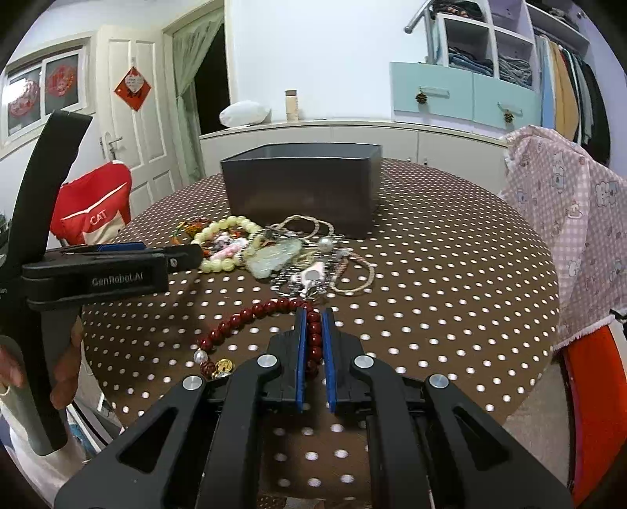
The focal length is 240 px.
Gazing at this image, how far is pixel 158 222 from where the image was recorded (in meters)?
0.274

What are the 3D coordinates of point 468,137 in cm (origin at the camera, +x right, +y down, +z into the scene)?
(62.3, -47.3, 73.5)

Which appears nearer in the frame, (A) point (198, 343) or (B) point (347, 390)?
(B) point (347, 390)

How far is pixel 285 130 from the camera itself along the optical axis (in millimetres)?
1007

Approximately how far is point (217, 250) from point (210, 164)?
128.9 centimetres

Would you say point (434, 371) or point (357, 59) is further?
point (357, 59)

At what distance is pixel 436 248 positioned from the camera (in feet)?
0.601

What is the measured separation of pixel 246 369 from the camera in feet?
0.220

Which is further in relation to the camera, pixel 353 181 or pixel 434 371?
pixel 353 181

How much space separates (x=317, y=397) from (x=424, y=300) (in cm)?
8.9

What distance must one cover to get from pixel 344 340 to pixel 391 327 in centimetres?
4.8

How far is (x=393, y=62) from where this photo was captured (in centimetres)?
74.7

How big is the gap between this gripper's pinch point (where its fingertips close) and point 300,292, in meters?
0.028

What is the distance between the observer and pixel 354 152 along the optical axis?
246 millimetres

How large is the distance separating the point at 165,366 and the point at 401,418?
121mm

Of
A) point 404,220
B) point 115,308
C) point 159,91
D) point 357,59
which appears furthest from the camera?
point 159,91

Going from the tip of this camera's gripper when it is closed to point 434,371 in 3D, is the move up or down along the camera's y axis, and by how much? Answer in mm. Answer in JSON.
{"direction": "down", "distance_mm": 20}

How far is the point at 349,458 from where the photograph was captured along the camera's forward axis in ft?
0.225

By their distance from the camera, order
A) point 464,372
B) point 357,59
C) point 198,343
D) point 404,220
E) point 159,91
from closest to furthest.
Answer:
point 464,372 < point 198,343 < point 404,220 < point 357,59 < point 159,91

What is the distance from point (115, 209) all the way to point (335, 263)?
1006mm

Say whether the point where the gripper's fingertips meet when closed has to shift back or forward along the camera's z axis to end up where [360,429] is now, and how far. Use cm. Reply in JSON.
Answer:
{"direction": "back", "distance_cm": 5.0}

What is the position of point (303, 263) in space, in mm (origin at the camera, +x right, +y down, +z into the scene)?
(-6, 5, 170)

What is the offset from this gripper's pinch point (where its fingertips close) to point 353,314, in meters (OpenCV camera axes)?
(0.022, -0.002, 0.006)

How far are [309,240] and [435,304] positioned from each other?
0.115m

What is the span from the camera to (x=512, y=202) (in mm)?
736

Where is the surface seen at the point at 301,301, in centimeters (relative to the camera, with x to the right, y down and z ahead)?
(-0.7, 2.8, 14.5)

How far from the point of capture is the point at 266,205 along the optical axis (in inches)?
8.53
